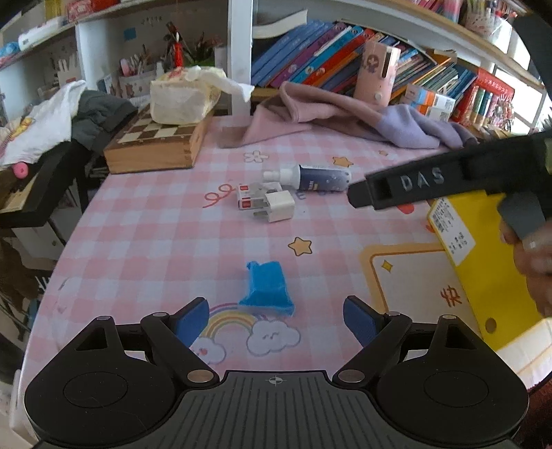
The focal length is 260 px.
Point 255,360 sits 19.2 cm from the camera.
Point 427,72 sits 48.4 cm from the camera.
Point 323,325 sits 21.6 cm from the camera.
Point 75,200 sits 70.3 cm from the camera.
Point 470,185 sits 7.9 cm from the camera.
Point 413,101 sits 50.9 cm from the camera.
